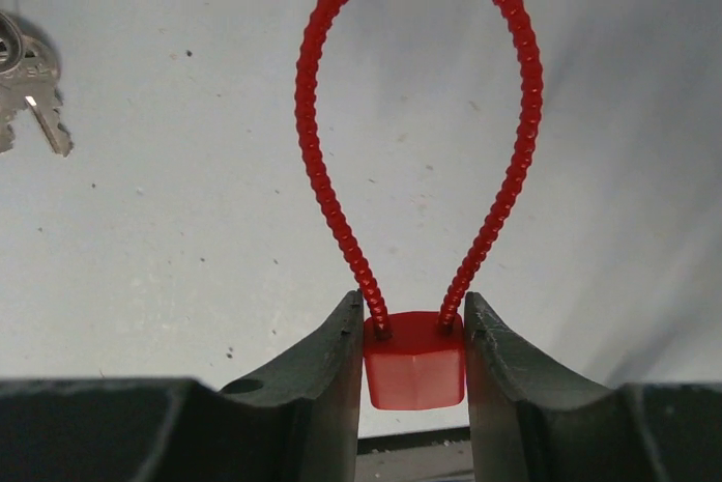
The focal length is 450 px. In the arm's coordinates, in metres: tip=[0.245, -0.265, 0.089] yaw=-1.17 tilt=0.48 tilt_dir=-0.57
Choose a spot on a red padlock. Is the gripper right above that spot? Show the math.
Red padlock: at (413, 362)
Going straight down, the gripper lands at: (352, 198)
Offset right in the image: about -0.007 m (as if seen from straight overhead; perspective puts the point's pixel right of the landing spot)
Offset up in the image: about -0.010 m
Image right, in the arm's axes = (cos(yaw), sin(yaw)) = (cos(-1.17), sin(-1.17)) = (0.390, -0.921)
Image up, in the arm's axes = (-sin(yaw), cos(yaw)) = (0.921, 0.390)
Move = offset right * image right + offset up * image up = -0.007 * (0.390, -0.921) + (-0.010) * (0.921, 0.390) = (-0.012, 0.003) m
Goal = tip + move = (0.245, -0.265) + (-0.012, 0.003) = (0.233, -0.262) m
Length of the move = sqrt((-0.012)^2 + 0.003^2) = 0.012 m
Lined up (within 0.02 m)? 0.012 < 0.02, so yes
